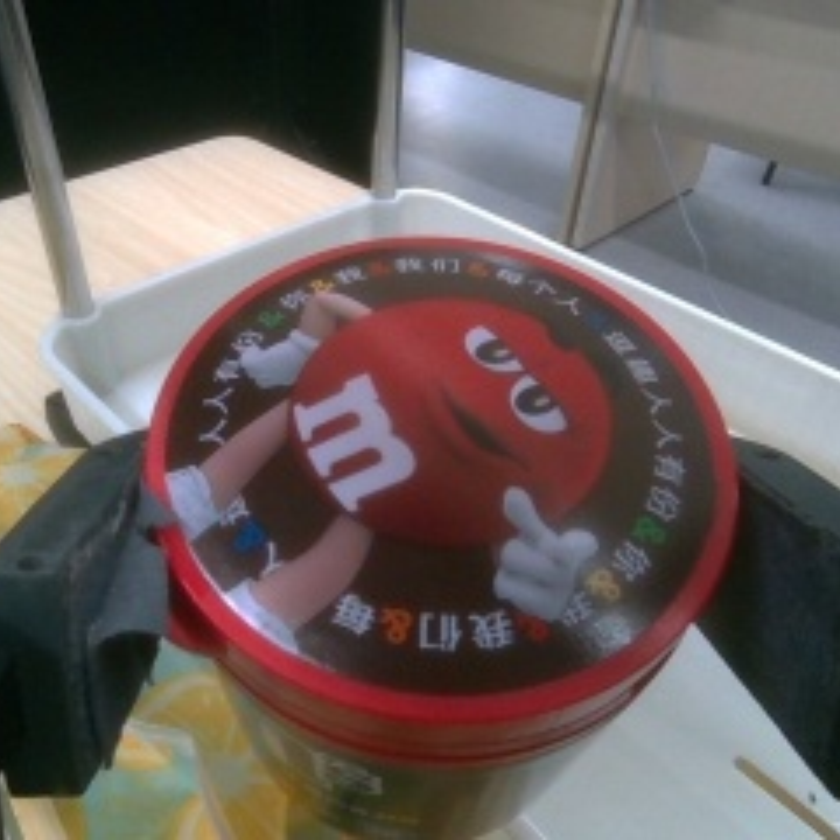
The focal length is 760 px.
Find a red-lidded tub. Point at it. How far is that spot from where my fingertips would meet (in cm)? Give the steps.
Where the fingertips would meet: at (412, 464), depth ≈ 11.2 cm
Red-lidded tub: at (432, 474), depth ≈ 8.1 cm
Ahead = object depth - fingertip depth = 8.1 - 11.2 = -3.1 cm
Right of the fingertips ≈ 0.0 cm
Down from the fingertips ≈ -0.1 cm
Total distance = √(ahead² + right² + down²) = √((-3.1)² + 0.0² + (-0.1)²) = 3.1 cm
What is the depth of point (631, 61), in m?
1.429
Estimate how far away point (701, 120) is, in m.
1.388
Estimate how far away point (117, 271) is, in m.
0.460
